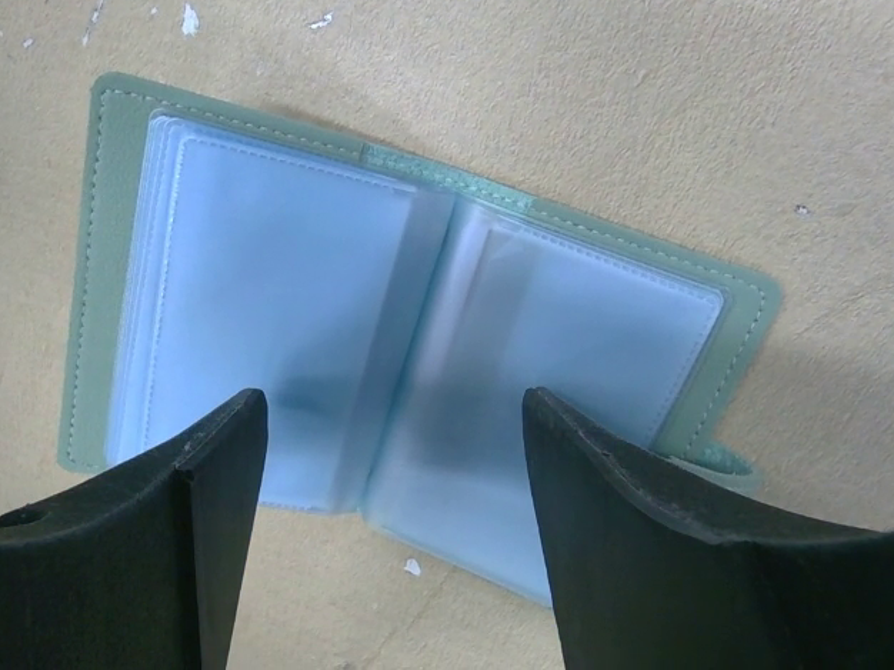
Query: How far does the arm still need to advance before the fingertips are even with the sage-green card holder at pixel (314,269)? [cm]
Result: 2.3 centimeters
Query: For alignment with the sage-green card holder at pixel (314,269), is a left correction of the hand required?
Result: yep
